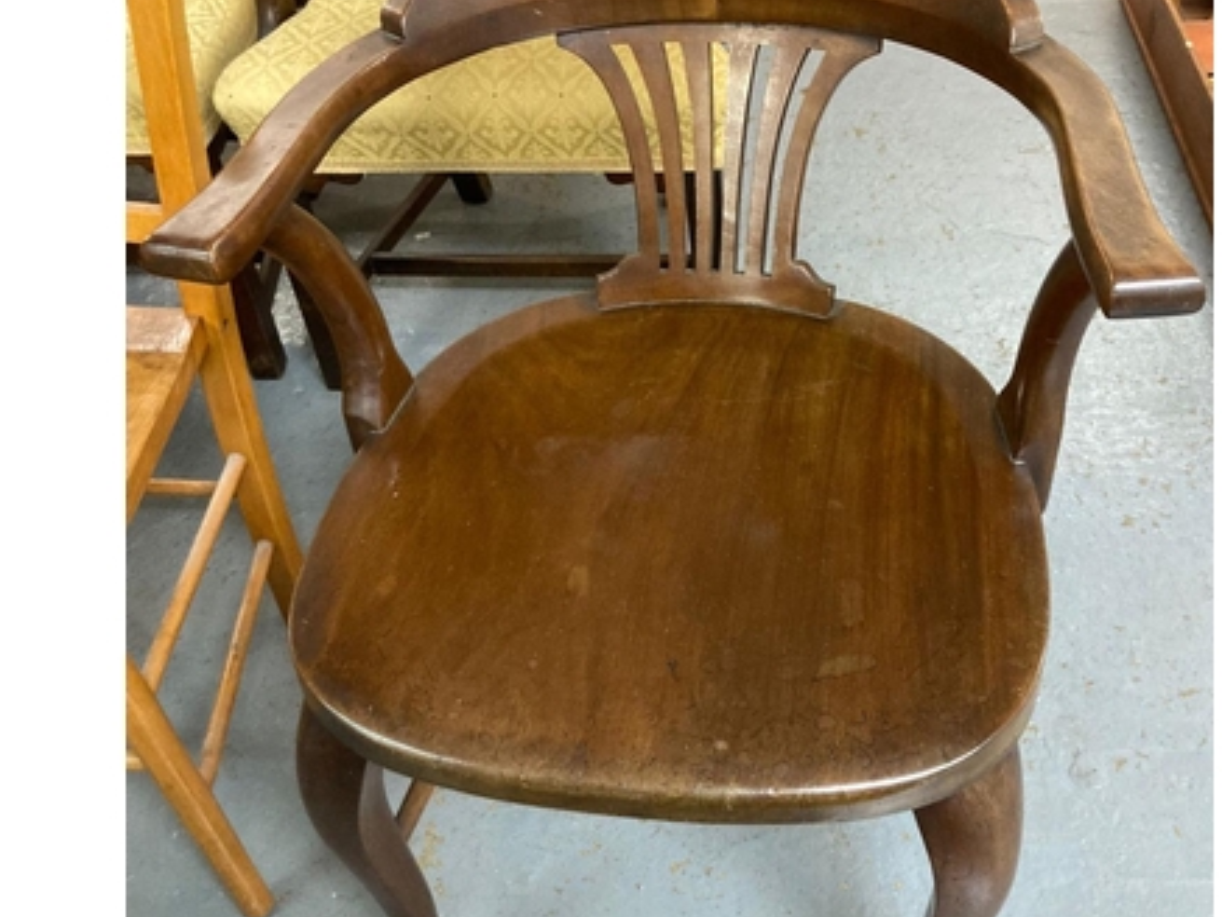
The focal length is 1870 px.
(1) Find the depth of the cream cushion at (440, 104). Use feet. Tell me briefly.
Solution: Roughly 5.2 feet.
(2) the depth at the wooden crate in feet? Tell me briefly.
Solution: It's about 6.9 feet away.
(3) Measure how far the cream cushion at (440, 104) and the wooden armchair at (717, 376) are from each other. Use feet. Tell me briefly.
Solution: Roughly 1.5 feet in a straight line.
